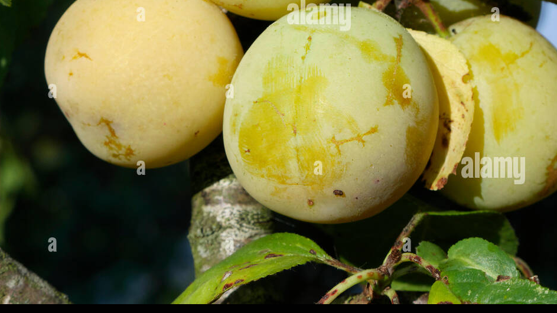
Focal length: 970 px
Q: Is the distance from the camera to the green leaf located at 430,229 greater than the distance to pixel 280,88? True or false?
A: true
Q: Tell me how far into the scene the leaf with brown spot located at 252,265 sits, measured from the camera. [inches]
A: 6.9
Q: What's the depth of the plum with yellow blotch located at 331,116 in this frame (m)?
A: 0.166
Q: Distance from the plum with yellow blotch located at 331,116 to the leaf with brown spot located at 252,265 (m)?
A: 0.032
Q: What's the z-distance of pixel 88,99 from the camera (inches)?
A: 7.3
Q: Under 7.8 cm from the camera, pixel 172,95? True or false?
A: false
